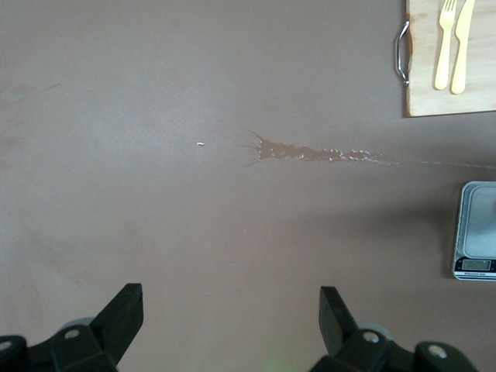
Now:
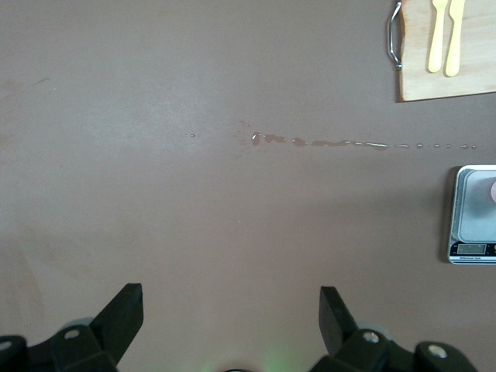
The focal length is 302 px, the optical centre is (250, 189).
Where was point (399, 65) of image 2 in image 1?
[406, 81]
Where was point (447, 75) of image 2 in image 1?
[453, 93]
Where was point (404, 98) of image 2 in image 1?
[411, 114]
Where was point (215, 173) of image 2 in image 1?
[222, 181]
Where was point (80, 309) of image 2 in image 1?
[80, 316]
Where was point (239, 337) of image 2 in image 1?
[240, 349]
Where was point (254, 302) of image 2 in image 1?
[257, 313]
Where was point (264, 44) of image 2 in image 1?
[275, 57]
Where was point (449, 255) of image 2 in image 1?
[453, 270]
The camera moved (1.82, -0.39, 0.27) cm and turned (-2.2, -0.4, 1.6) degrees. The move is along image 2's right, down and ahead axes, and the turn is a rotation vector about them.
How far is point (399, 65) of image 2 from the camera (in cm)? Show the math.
Same point in image 1: (406, 81)
Lens distortion: small
Corrected for the turn = (406, 81) rotated by (2.2, 0.4, -1.6) degrees = (408, 63)
Disparity in x = 408 - 399 = 9 px, too small to triangulate
Depth ≈ 55.7 cm
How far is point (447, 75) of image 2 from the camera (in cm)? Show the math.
Same point in image 1: (453, 93)
Lens distortion: small
Corrected for the turn = (453, 93) rotated by (2.2, 0.4, -1.6) degrees = (456, 74)
Disparity in x = 456 - 447 = 9 px, too small to triangulate
Depth ≈ 55.0 cm
